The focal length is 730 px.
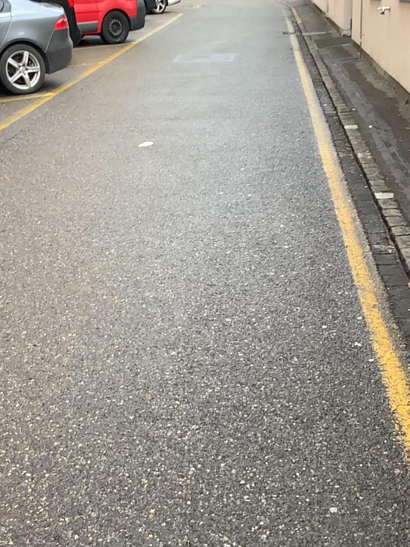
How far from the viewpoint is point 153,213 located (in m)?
4.66

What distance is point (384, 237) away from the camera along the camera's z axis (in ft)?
14.1

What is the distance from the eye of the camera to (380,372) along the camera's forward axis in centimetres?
290

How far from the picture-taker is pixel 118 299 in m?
3.57

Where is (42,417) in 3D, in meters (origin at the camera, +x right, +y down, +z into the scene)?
(-0.59, 0.52, 2.67)

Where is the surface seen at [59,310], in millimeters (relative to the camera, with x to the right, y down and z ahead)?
(-686, 173, 3482)

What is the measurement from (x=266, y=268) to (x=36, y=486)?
1929 millimetres

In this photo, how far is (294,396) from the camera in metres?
2.76

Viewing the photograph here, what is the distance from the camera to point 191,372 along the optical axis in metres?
2.94

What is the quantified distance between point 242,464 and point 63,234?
2.41m

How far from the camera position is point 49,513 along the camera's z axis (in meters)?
2.19

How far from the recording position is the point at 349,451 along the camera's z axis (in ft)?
8.00

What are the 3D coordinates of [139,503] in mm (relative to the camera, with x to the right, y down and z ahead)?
(-199, 699, 2227)

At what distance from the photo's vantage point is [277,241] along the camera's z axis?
4255mm
